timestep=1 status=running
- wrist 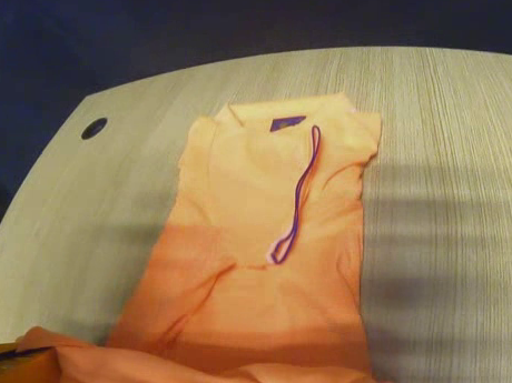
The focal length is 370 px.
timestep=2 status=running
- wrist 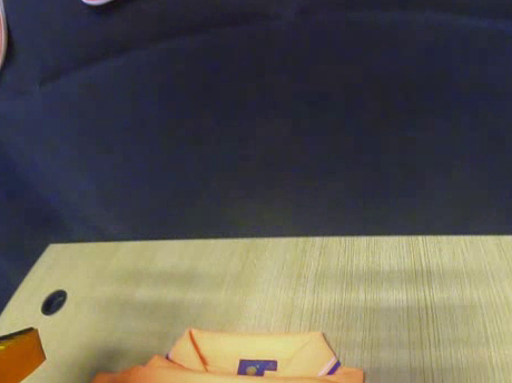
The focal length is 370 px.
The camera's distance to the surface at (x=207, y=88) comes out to 13.3 inches.
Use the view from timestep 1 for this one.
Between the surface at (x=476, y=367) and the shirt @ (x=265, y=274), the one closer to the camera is the surface at (x=476, y=367).
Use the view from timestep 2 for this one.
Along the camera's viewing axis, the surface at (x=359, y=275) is 15.2 inches out.
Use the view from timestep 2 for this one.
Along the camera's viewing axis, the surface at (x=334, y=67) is 11.4 inches out.
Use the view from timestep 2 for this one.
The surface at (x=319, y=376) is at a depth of 10.9 inches.
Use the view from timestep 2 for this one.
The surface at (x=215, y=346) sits 13.4 inches from the camera.
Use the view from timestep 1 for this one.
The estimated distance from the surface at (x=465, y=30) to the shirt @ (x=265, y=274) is 18.5 inches.
